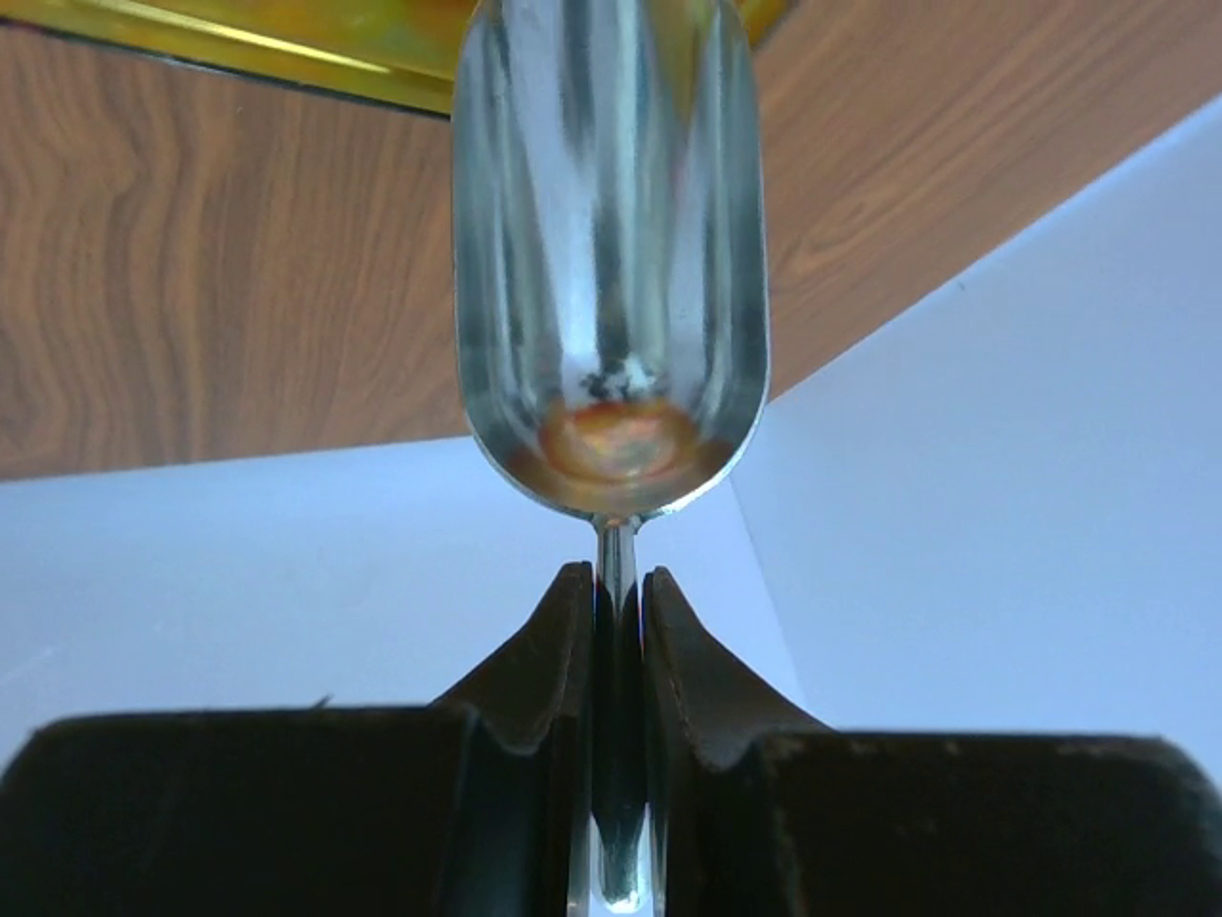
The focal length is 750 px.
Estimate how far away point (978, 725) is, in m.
0.033
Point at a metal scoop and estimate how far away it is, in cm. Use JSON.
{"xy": [611, 249], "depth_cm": 10.8}
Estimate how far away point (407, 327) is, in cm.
34.9
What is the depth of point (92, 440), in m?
0.363
